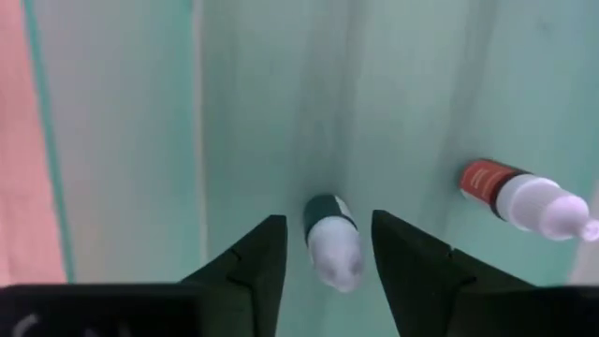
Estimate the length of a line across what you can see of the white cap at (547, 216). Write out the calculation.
Actual span ≈ 1.5 cm
Opposite edges: (542, 234), (558, 186)
Span in the image = √((558 - 542)² + (234 - 186)²) = 51 px
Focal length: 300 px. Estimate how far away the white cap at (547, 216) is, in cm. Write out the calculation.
Distance from the camera = focal length × actual span / span in the image = 300 × 1.5 / 51 = 8.8 cm
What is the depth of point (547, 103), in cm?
12.3
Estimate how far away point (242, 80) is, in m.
0.11
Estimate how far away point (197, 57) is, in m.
0.11
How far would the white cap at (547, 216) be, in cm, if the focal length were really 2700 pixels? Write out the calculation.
Distance from the camera = focal length × actual span / span in the image = 2700 × 1.5 / 51 = 79.4 cm
